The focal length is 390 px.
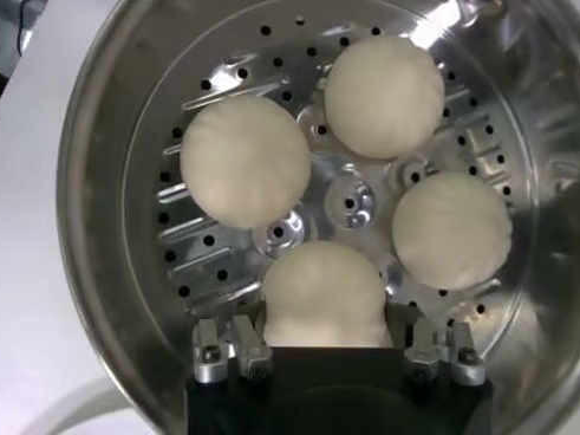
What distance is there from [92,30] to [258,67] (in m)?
0.227

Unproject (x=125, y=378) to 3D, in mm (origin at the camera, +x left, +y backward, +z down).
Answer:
(69, -165, 68)

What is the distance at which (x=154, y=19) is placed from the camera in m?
0.191

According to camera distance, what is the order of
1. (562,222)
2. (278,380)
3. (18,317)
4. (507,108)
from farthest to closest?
1. (18,317)
2. (507,108)
3. (562,222)
4. (278,380)

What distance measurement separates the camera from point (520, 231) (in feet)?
0.810

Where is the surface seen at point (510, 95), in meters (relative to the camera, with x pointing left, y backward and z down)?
(-0.147, -0.250, -0.082)

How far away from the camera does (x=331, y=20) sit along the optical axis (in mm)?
263

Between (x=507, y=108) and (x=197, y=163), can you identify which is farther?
(x=507, y=108)

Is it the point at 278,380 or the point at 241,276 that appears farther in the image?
the point at 241,276

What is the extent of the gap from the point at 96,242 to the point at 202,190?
0.186ft

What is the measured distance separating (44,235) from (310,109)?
0.277 meters

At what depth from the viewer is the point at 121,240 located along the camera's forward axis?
0.698ft

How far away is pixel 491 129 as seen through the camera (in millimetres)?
260

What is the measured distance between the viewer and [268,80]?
25.7 cm

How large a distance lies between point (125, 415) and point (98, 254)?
0.764 ft

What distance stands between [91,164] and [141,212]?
0.057 metres

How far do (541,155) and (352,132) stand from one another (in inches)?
4.85

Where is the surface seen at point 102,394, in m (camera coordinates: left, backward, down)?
(0.174, -0.363, 0.164)

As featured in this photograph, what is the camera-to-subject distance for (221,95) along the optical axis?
0.252m

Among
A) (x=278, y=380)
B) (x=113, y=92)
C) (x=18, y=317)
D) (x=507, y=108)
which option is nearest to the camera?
(x=278, y=380)

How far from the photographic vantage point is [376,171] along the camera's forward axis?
257mm

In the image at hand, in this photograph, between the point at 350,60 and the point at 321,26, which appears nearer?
the point at 350,60

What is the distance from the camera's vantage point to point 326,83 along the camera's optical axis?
0.246 metres
